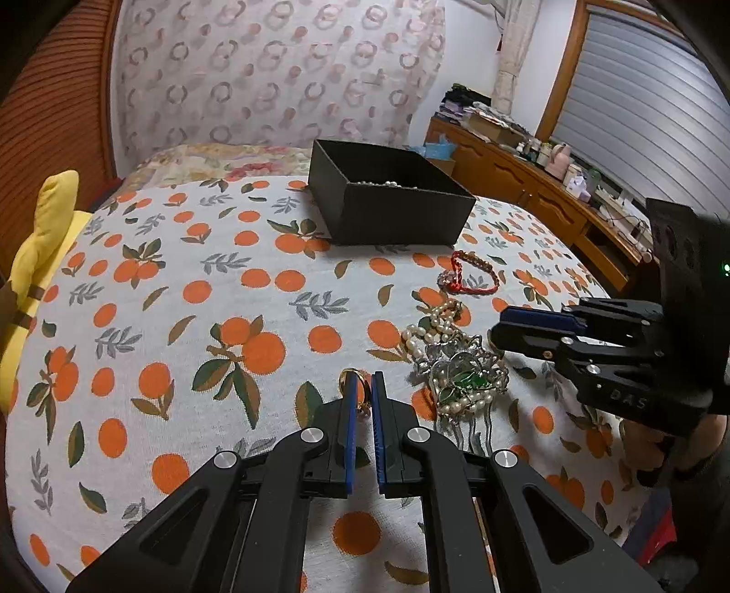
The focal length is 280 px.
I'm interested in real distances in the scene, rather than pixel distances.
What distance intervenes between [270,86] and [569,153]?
1.966 metres

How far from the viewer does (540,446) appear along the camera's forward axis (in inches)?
5.45

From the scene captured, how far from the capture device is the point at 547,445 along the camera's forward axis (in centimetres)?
14.0

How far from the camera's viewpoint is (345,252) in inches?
8.71

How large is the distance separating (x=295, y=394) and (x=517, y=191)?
1.674 meters

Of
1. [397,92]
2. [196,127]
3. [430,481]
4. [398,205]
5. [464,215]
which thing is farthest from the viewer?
[397,92]

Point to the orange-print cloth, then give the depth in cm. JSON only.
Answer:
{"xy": [191, 292], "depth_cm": 16.1}

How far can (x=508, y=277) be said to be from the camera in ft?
0.855

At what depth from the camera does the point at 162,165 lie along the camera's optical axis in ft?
2.574

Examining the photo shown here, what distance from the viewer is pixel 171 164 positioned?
80.4cm

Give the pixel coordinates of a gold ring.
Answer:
[367,391]

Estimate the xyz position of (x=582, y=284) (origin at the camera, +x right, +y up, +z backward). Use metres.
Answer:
(0.312, 0.038, -0.312)

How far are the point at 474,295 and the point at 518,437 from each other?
0.405 feet

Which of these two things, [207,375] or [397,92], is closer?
[207,375]

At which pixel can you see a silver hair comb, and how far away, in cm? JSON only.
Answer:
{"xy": [461, 373], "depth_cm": 14.6}

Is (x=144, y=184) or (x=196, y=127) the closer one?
(x=144, y=184)

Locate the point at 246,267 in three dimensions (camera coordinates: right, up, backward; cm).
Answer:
(-8.5, 3.1, -18.7)

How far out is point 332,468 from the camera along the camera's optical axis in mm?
70

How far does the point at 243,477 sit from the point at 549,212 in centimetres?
159.0

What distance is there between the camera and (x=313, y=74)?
1371mm
